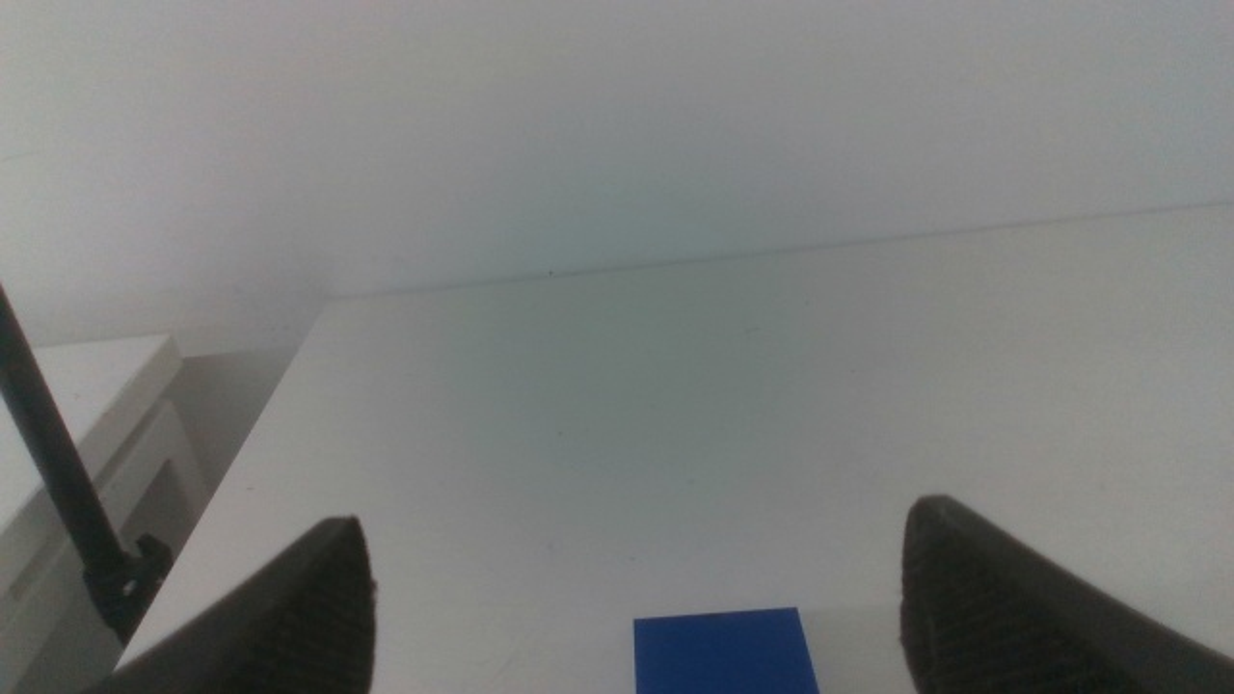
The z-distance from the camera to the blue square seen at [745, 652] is 255 millimetres.
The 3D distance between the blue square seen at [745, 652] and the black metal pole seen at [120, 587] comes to 384 millimetres.
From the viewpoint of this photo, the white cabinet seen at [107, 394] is 555 millimetres away.
